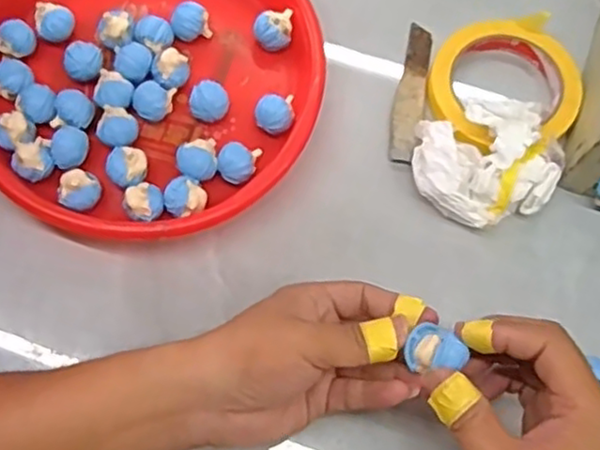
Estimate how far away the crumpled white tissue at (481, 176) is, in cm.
46.3
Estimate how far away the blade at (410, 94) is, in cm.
50.2
